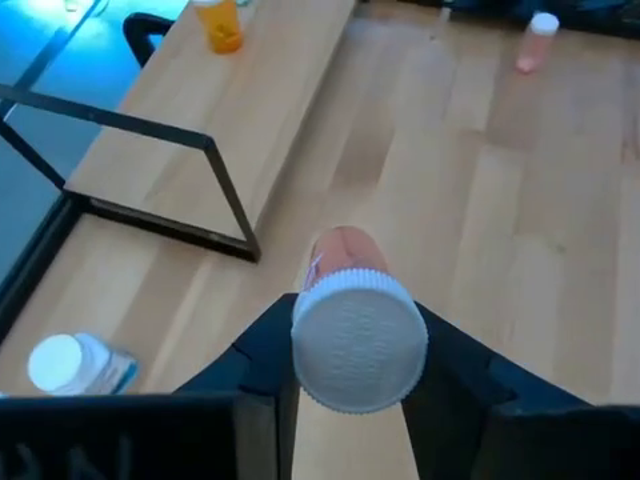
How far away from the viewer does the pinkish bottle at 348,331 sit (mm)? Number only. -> 80
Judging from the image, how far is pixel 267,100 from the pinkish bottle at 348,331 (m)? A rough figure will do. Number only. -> 0.41
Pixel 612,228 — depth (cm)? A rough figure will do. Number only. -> 42
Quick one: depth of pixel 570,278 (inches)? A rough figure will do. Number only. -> 16
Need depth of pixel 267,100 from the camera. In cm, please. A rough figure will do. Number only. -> 45
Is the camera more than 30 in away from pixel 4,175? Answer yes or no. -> yes
